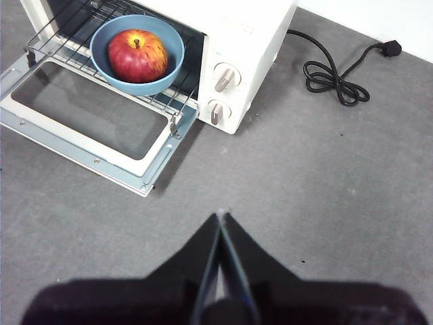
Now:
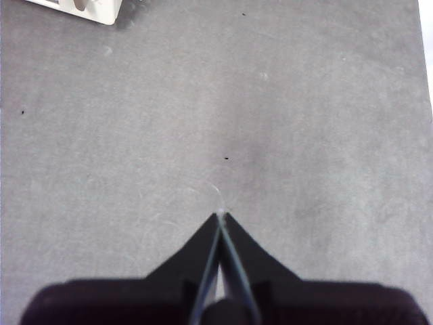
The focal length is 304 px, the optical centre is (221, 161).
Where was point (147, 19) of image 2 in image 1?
[258, 130]
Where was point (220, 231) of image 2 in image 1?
on the gripper
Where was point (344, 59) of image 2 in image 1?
out of view
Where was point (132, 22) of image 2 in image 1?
[246, 131]
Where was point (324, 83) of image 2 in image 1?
[413, 209]
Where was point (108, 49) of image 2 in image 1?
[224, 149]
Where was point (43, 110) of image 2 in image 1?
[168, 188]
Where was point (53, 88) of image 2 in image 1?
[178, 173]
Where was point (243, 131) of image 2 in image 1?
[324, 240]
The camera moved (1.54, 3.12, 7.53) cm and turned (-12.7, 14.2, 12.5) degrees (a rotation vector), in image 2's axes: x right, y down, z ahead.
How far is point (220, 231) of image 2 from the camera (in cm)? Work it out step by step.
In image 1: it moves with the camera, so can't triangulate
Depth ≈ 11.0 cm
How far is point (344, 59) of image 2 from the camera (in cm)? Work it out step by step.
In image 1: out of view, so can't triangulate
Depth ≈ 53.7 cm
